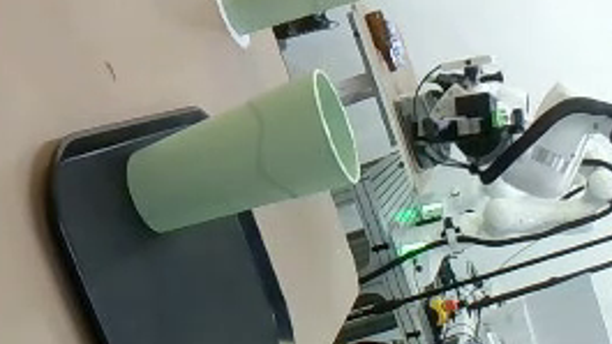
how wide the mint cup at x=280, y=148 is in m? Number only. 0.067
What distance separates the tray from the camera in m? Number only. 0.638
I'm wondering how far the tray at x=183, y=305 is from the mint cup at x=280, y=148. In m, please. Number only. 0.160
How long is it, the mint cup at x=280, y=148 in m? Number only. 0.165
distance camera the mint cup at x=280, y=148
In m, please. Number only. 0.546
